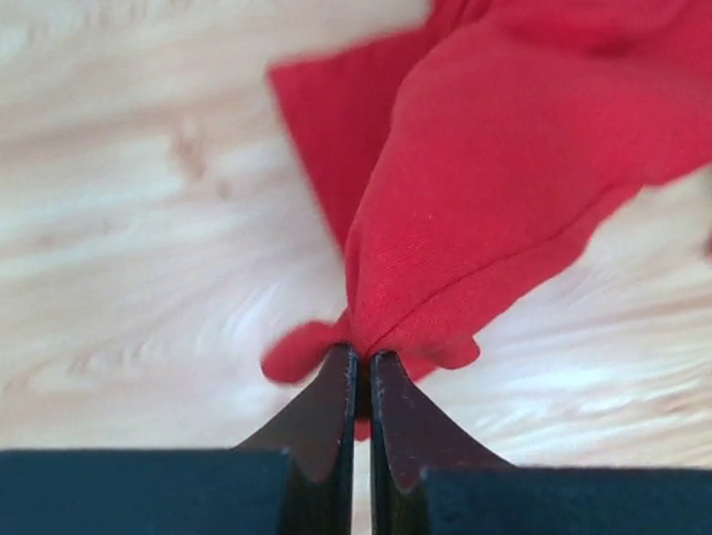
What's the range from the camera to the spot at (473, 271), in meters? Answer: approximately 0.182 m
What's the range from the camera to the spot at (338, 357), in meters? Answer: approximately 0.122 m
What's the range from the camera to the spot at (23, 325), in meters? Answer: approximately 0.352 m
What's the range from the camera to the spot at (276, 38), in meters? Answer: approximately 0.349 m
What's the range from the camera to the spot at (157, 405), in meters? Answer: approximately 0.355 m
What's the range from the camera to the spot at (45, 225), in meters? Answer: approximately 0.350 m
